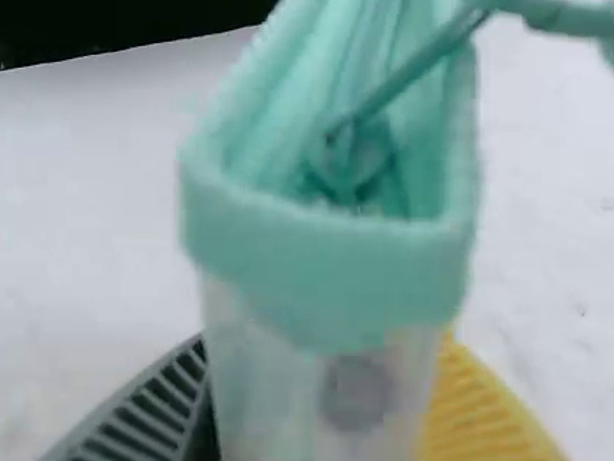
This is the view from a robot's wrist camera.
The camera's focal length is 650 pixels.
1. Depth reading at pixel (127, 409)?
106 millimeters.
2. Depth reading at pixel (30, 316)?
306 millimeters.
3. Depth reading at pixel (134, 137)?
393 millimeters.
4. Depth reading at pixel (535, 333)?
292 millimeters.
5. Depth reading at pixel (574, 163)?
363 millimeters.
